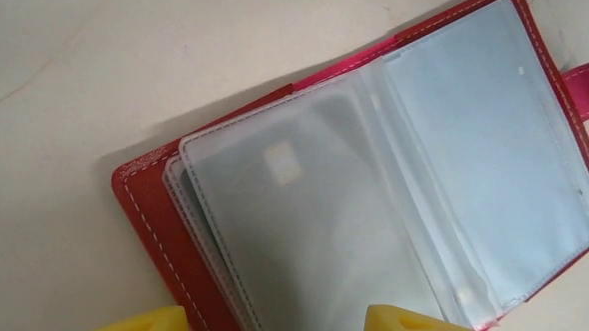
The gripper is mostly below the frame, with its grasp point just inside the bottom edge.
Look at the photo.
What is the forward (approach-axis) distance from the jaw tips to the red card holder at pixel 144,198?
A) 11.3 centimetres B) 4.0 centimetres C) 6.7 centimetres D) 2.4 centimetres
D
Before approaching the red card holder at pixel 144,198, how far must I move horizontally and vertically to be lined up?
A) 3.6 centimetres to the right; 2.1 centimetres up B) 3.6 centimetres to the left; 2.1 centimetres up C) 3.6 centimetres to the left; 2.1 centimetres down D) 3.6 centimetres to the right; 2.1 centimetres down
B
